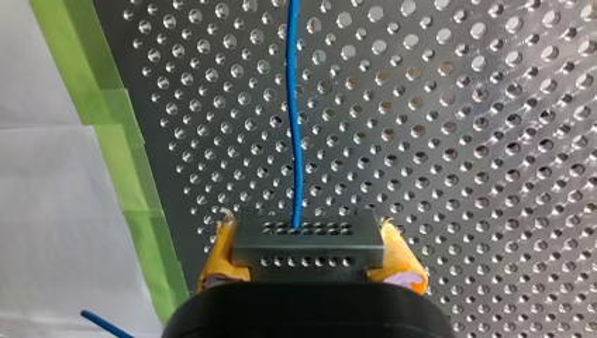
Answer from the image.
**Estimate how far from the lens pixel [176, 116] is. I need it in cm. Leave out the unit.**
32.9

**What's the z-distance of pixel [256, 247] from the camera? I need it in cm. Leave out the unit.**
11.3

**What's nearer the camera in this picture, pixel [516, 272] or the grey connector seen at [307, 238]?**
grey connector seen at [307, 238]

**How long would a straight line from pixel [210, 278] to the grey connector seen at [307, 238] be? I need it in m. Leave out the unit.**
0.028

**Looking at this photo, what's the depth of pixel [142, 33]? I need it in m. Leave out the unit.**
0.305

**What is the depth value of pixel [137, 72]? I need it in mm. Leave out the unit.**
319

